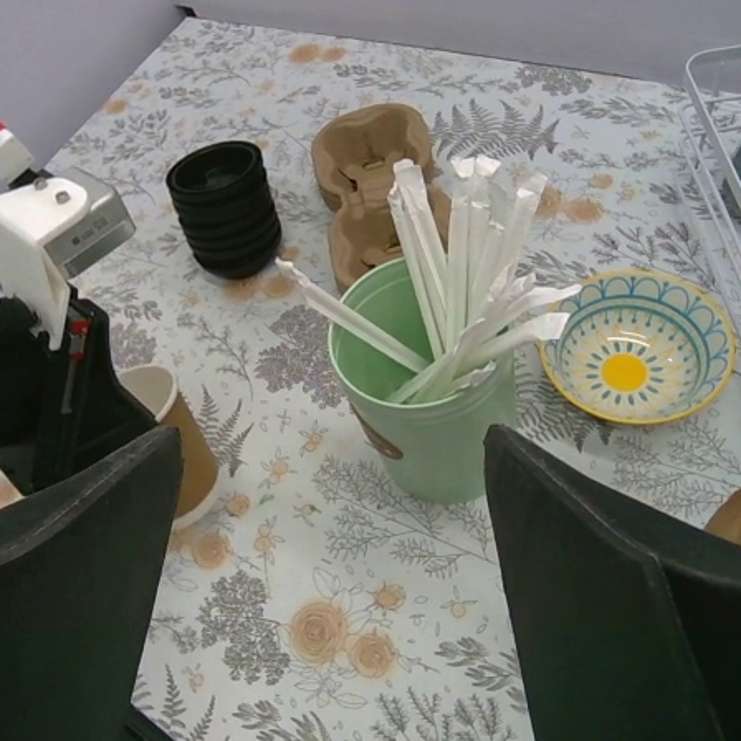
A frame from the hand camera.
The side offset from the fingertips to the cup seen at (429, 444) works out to 55 mm to the right.
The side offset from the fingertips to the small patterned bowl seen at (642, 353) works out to 227 mm to the right.
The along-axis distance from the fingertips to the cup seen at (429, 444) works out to 126 mm.
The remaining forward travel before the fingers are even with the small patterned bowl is 232 mm.
